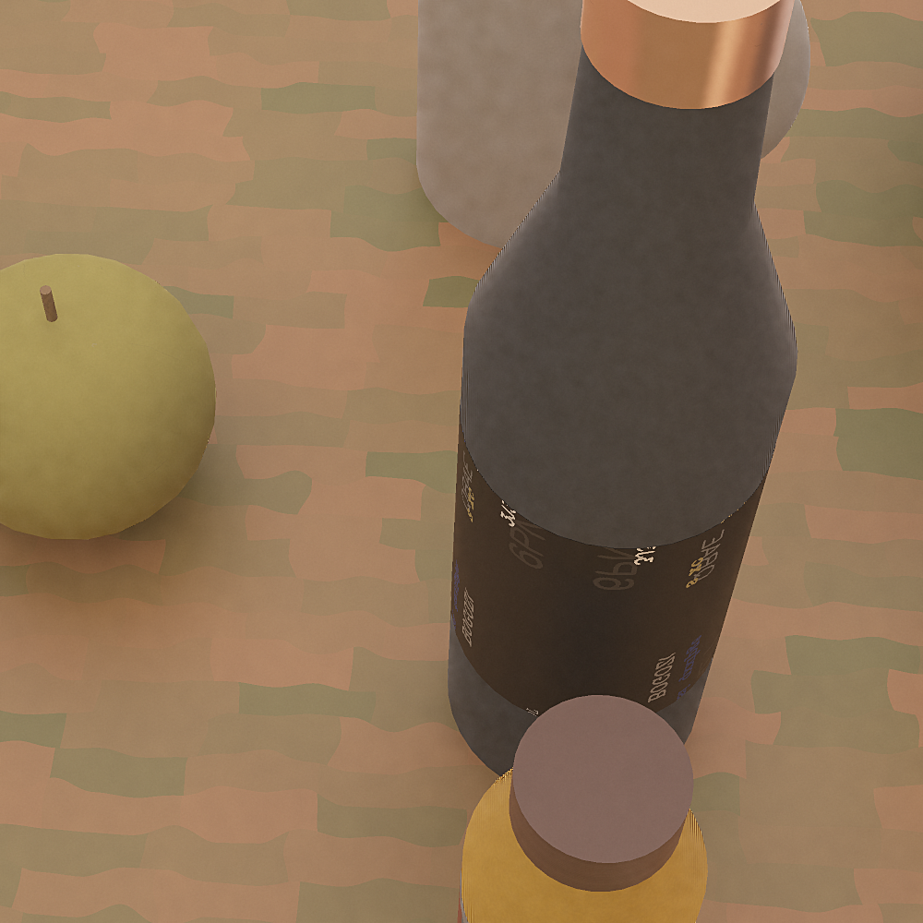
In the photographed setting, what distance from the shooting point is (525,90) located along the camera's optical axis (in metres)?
0.49

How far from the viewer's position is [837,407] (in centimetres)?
51.7

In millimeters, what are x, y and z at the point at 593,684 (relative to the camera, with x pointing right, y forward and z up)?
(27, 405, -46)

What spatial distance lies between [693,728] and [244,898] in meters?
0.11

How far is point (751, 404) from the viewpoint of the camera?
33.9 centimetres

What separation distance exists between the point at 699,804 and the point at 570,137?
0.20 m

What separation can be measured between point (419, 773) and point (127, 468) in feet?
0.32

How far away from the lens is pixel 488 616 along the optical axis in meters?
0.40

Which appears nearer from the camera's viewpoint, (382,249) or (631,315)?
(631,315)

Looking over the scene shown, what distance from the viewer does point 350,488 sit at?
499 millimetres

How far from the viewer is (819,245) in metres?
0.55

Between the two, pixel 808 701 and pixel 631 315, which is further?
pixel 808 701

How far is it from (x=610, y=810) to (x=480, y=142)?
23.4 cm

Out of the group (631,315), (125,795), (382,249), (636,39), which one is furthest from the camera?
(382,249)

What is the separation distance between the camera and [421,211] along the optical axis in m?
0.55

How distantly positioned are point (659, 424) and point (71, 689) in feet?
0.64

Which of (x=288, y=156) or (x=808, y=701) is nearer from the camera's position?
(x=808, y=701)

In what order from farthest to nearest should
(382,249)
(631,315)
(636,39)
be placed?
(382,249) > (631,315) > (636,39)

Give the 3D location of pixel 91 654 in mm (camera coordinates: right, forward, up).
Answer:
(-88, 472, -46)

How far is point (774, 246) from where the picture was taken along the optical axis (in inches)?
21.48

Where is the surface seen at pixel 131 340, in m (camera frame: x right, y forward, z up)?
(-0.075, 0.449, 0.028)

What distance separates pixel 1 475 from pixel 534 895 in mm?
174

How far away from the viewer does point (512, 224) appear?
53.3 cm
